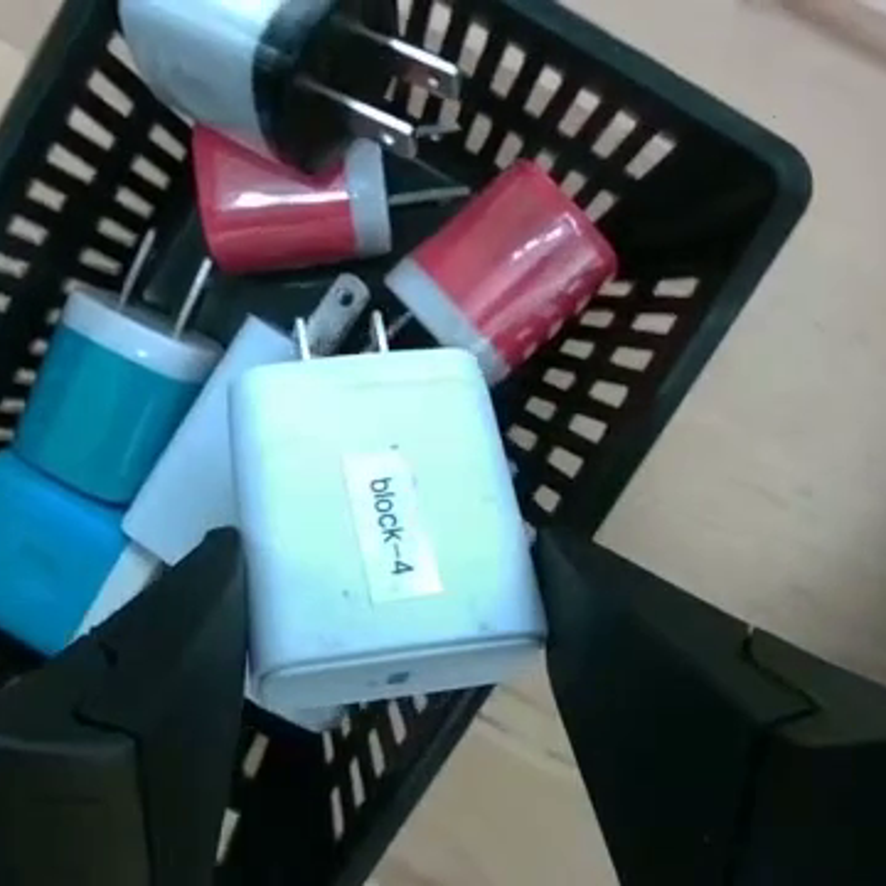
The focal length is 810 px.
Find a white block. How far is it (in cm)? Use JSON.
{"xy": [377, 554], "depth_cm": 10.3}
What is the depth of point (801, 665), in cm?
6.7
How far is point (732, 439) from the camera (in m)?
0.175
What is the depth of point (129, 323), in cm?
14.6
